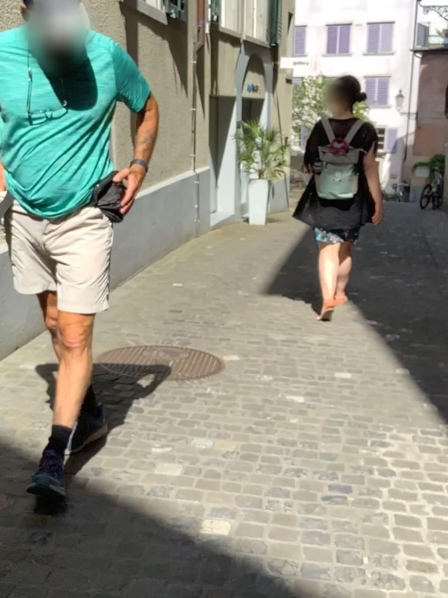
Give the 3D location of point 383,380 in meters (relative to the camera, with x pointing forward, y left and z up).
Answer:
(4.34, -0.83, -0.43)

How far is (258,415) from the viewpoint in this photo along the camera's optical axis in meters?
3.77

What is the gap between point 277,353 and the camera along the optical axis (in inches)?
187

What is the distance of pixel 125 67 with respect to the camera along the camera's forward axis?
2965 mm

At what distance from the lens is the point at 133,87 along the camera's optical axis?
9.87 ft

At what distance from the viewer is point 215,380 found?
4233mm

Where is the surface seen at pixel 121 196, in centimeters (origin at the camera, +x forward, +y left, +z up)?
(303, 37, 37)

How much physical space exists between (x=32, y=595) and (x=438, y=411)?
2271 millimetres

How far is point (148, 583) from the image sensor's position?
2.38 metres

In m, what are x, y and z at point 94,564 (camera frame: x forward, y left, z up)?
(2.46, 0.39, -0.79)

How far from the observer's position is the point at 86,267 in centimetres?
308

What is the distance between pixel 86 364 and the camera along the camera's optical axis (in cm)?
326

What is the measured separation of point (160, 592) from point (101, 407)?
1.47m

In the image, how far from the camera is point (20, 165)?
2.86m

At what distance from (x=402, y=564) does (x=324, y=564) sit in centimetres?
25
